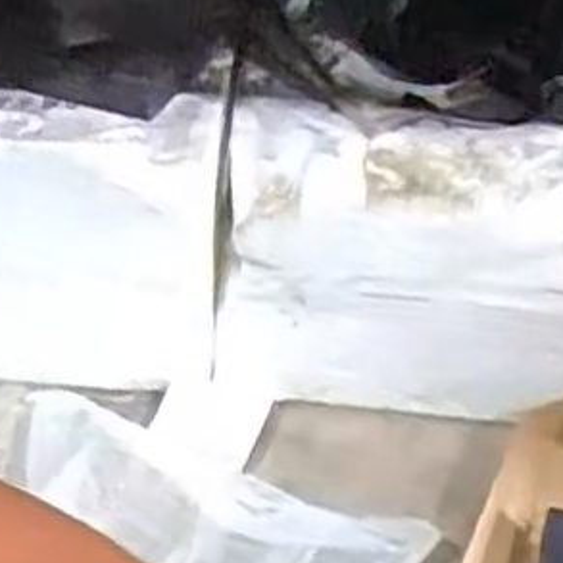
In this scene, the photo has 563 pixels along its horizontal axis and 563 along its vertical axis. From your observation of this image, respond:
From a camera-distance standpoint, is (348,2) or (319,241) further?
(348,2)

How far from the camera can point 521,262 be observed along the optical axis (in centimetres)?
109.2

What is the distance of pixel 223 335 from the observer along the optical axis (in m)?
1.158

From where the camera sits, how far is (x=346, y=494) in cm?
120.7

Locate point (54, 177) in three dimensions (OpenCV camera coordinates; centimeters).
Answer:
(-19.6, -9.0, 106.2)

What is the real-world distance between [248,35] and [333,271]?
242 mm

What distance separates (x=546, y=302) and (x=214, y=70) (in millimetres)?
367

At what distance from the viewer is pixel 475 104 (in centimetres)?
108.4

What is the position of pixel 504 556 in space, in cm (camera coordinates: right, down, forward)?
(19.1, 23.5, 109.5)

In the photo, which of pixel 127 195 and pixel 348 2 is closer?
pixel 127 195

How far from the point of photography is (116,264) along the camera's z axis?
110.8 cm

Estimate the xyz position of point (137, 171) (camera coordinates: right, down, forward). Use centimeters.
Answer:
(-12.3, -9.3, 105.0)

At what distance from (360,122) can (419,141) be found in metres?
0.057

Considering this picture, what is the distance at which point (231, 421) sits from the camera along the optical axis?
117.9 centimetres

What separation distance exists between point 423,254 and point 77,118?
0.323m

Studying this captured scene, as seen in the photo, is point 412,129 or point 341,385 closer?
point 412,129

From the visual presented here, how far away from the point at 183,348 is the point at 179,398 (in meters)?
0.052

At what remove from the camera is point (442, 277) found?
1.101 m

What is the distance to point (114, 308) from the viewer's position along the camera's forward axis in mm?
1131

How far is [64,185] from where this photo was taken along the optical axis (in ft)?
3.492

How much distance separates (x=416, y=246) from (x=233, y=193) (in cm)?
16.8
